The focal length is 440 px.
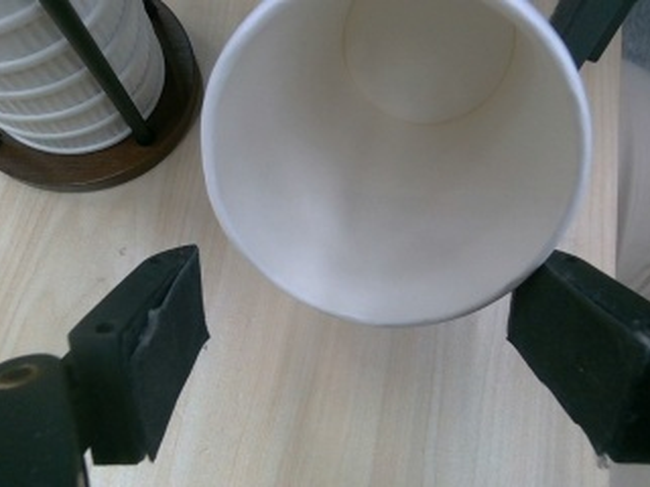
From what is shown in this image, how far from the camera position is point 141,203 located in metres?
0.20

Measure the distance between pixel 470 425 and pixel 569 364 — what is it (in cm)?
13.5

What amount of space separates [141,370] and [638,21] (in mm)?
1385

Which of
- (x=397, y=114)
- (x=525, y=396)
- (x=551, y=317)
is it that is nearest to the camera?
(x=551, y=317)

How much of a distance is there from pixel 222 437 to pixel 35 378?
13.4 centimetres

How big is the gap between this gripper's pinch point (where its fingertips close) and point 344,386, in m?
0.10

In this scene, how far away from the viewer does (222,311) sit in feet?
0.63

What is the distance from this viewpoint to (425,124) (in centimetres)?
12.2

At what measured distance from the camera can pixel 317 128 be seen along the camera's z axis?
10.4cm

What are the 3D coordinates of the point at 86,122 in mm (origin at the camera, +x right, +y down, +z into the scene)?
(-94, -48, 171)

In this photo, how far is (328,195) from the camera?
0.10 metres

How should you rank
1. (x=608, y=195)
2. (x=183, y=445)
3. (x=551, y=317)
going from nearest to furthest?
(x=551, y=317)
(x=183, y=445)
(x=608, y=195)

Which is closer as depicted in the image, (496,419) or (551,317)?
(551,317)

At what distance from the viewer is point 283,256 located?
0.10 meters

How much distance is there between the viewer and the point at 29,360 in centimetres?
6.5

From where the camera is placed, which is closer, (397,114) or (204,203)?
(397,114)

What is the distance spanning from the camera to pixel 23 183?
0.631 ft

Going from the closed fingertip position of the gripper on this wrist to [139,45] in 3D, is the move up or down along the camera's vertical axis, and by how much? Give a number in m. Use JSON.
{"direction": "up", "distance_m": 0.084}

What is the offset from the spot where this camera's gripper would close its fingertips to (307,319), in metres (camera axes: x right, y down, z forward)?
(-0.015, 0.026, 0.083)

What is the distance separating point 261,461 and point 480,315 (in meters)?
0.12

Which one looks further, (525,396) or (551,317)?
(525,396)

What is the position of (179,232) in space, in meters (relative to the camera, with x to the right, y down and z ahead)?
(-0.066, -0.005, 0.198)

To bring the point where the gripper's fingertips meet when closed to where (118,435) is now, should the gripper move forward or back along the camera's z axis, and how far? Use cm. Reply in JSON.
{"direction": "back", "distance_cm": 4.4}

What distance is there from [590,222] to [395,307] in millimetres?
171

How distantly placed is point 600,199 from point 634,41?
111.4cm

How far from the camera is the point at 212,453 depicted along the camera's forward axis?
180mm

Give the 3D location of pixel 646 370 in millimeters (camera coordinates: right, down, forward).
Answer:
(44, 17, 61)
